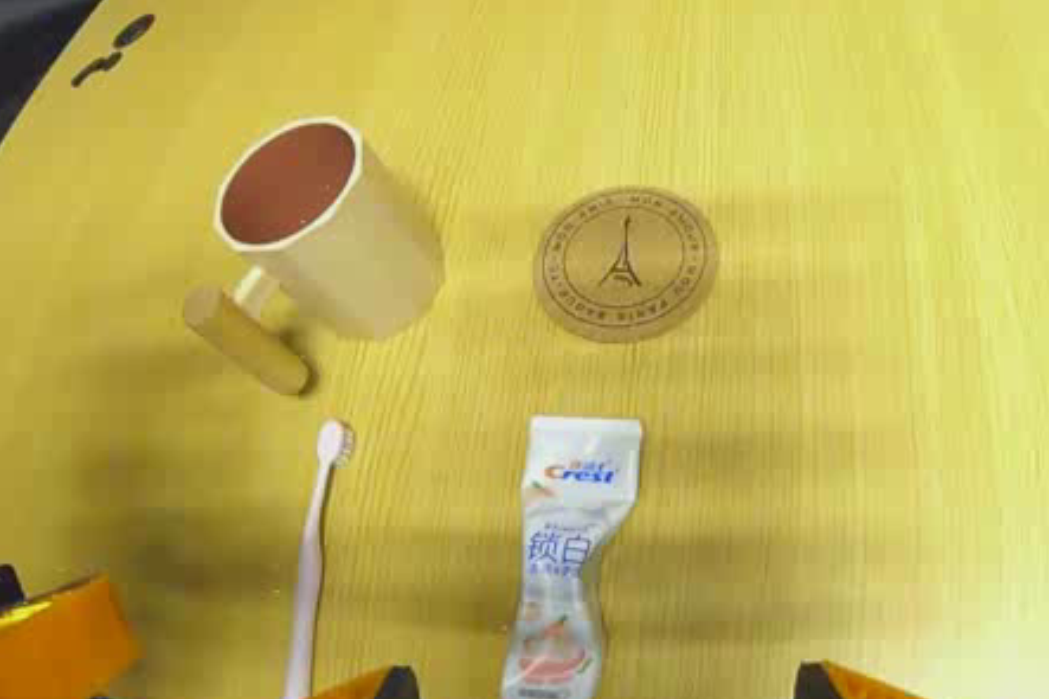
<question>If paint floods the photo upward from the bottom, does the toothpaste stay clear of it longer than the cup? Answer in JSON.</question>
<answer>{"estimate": "no"}</answer>
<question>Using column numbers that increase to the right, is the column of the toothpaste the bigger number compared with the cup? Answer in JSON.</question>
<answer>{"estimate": "yes"}</answer>
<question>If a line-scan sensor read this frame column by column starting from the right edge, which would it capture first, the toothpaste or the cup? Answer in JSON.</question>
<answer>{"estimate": "the toothpaste"}</answer>
